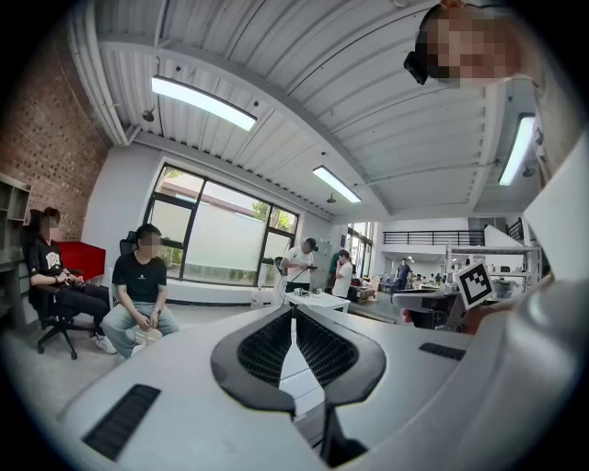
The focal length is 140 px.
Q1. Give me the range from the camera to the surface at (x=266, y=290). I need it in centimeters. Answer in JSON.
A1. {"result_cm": 314}

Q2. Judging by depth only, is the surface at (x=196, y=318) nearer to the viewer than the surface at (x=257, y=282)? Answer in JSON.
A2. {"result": true}

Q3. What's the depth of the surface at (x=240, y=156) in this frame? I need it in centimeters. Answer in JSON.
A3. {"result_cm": 233}

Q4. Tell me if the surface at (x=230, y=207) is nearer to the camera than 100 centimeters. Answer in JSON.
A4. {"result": false}

